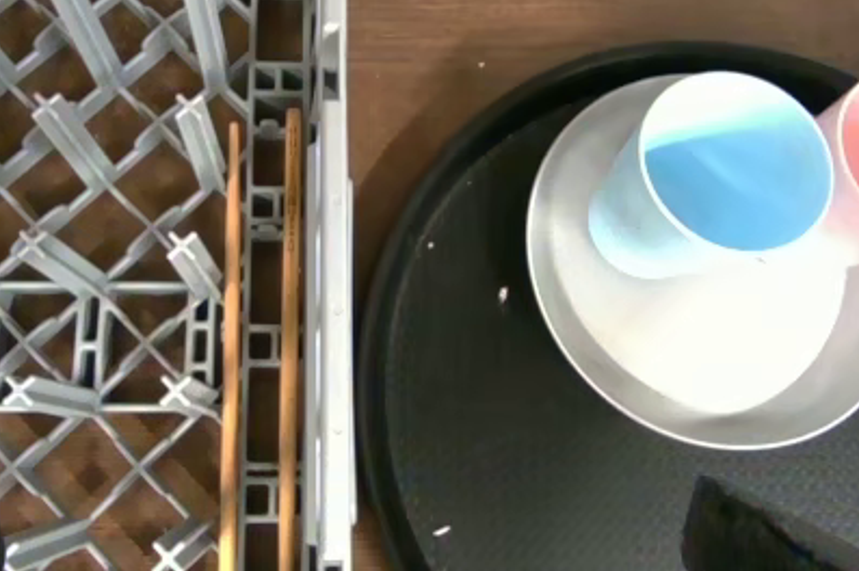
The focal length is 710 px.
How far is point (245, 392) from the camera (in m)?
0.315
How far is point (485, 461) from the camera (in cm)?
32.6
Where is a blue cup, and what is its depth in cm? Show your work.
Position in the image: (715, 193)
Edge pixels: (689, 76), (723, 265)
Size in the image = sqrt((723 - 689)^2 + (265 - 76)^2) = 192 px
True size: about 7.6 cm
Depth = focal length * true size / size in the image = 710 * 7.6 / 192 = 28.1 cm
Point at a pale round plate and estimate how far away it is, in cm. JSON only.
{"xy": [738, 355], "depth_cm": 34.3}
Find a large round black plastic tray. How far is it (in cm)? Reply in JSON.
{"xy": [531, 492], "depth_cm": 32.4}
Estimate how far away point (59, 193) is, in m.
0.343
